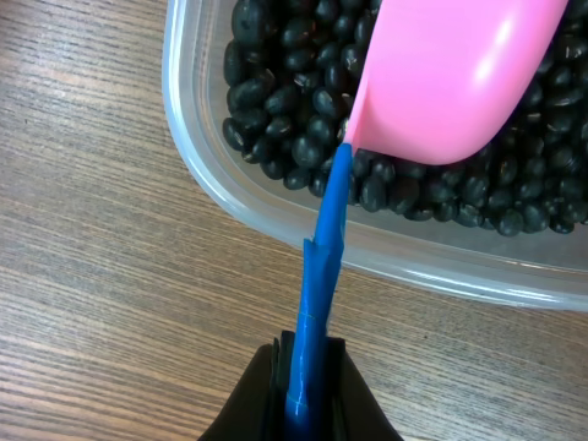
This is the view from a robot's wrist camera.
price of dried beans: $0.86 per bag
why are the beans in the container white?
they're not, they're black
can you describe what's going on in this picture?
a clear plastic container full of shiny black beans sits on a wood-grain surface, with a pink scoop resting on the beans. the scoop's blue handle reaches down to a dark gripper at the bottom edge of the photo.
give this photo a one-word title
scooping
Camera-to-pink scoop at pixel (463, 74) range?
10 centimeters.
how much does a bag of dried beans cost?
$0.86 per bag
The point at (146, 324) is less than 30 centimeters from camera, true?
Yes.
